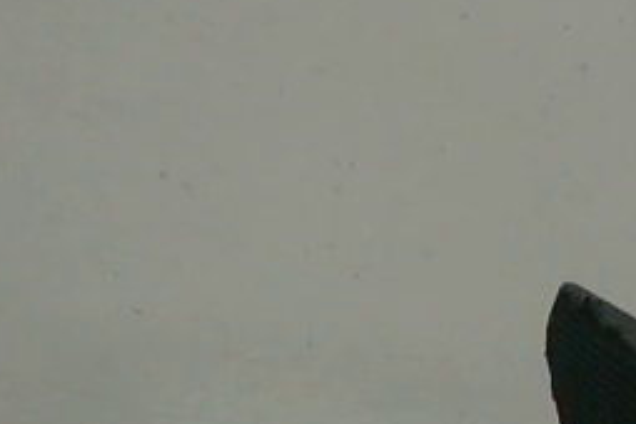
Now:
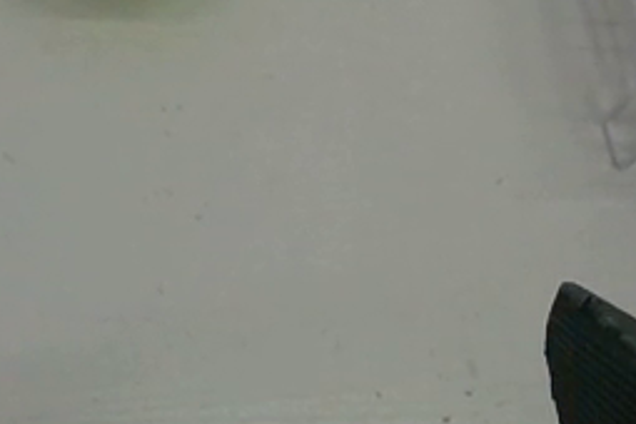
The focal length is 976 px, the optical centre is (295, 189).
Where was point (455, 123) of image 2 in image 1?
[618, 226]
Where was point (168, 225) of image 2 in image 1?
[326, 279]
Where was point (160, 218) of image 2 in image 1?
[320, 270]
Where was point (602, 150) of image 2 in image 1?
out of view
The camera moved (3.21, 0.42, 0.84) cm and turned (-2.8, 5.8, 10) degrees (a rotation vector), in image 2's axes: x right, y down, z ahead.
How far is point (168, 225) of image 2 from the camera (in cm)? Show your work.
In image 1: (326, 279)
Lens distortion: small
With the camera's turn undone = (326, 279) rotated by (2.8, -5.8, -10) degrees = (239, 233)
Disparity in x = 239 - 168 = 71 px
Pixels from centre = 239 - 295 = -56 px
Depth = (focal length * move right - pixels from centre * move ahead) / disparity = (976 * 3.21 - (-56) * 0.84) / 71 = (3132.96 - (-47.04)) / 71 = 3180 / 71 = 44.8 cm
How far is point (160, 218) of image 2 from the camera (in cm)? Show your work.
In image 1: (320, 270)
Lens distortion: small
With the camera's turn undone = (320, 270) rotated by (2.8, -5.8, -10) degrees = (231, 225)
Disparity in x = 231 - 160 = 71 px
Pixels from centre = 231 - 295 = -64 px
Depth = (focal length * move right - pixels from centre * move ahead) / disparity = (976 * 3.21 - (-64) * 0.84) / 71 = (3132.96 - (-53.76)) / 71 = 3186.72 / 71 = 44.9 cm
